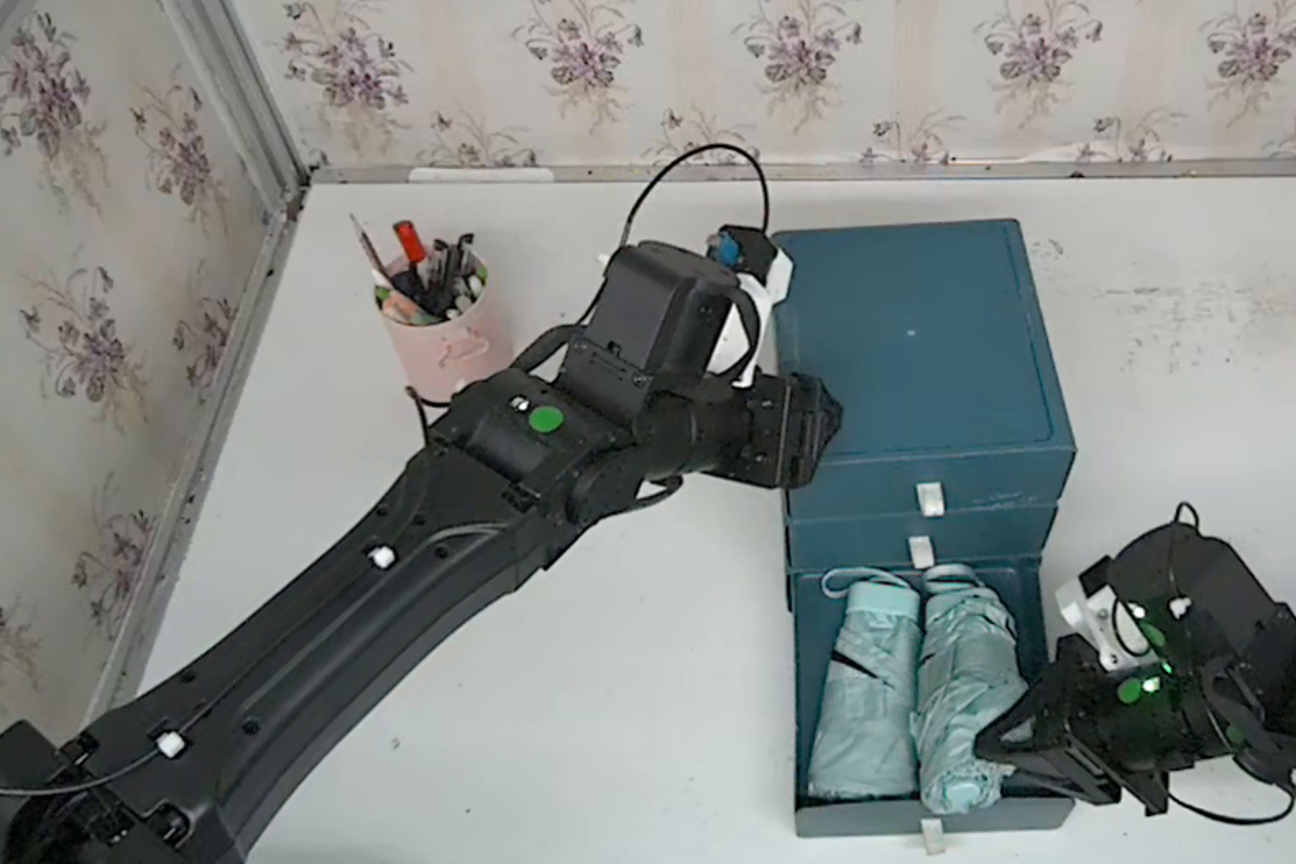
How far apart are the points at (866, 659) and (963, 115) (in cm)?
59.3
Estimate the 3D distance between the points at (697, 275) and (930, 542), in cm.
33.5
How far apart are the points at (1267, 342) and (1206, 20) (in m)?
0.315
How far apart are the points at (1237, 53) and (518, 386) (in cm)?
88.2
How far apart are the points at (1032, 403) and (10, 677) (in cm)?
74.5
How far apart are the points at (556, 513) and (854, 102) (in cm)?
74.8
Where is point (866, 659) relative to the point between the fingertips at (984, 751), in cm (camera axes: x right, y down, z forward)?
-7.1, -2.6, 10.4
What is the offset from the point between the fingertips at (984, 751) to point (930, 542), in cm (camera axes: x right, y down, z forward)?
-2.8, -11.6, 7.5
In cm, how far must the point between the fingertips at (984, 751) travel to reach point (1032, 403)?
22.3
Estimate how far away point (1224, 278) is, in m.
1.142
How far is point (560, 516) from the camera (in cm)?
54.6
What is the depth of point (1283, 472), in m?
1.008
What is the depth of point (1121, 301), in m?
1.129
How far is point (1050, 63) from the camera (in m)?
1.191
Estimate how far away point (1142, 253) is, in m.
1.180
